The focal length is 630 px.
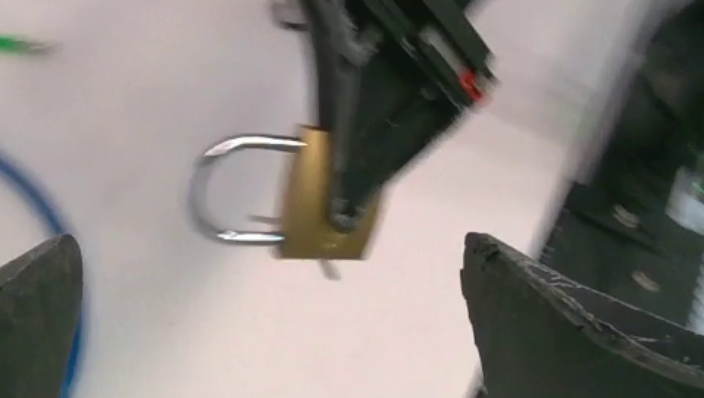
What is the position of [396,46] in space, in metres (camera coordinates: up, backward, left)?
(0.066, -0.272, -0.018)

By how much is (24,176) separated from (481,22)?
44.7cm

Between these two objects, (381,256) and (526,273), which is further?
(381,256)

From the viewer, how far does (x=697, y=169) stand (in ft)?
1.82

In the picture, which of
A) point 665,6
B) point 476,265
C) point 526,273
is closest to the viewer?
point 526,273

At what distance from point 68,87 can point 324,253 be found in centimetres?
34.2

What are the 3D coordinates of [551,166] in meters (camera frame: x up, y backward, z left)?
(0.028, -0.554, -0.166)

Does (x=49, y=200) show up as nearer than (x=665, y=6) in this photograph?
Yes

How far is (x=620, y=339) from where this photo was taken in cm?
9.0

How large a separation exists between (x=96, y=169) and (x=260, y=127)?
0.14m

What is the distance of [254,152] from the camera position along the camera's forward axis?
0.52 meters

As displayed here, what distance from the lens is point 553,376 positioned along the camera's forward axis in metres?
0.11

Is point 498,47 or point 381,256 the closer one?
point 381,256

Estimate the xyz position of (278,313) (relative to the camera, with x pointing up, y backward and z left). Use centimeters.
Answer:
(-8.2, -45.5, 5.4)

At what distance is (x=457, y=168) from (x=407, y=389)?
192mm

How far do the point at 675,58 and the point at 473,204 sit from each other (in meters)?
0.18

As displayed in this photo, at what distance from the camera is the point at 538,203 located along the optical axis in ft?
1.75

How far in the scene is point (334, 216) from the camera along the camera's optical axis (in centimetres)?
30.4

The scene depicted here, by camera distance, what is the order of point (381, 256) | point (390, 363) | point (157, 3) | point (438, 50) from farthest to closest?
point (157, 3) → point (381, 256) → point (390, 363) → point (438, 50)

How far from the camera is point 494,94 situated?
1.931 ft

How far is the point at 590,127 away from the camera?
581 millimetres

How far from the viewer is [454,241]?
0.50 meters

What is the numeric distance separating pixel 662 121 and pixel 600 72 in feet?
0.42
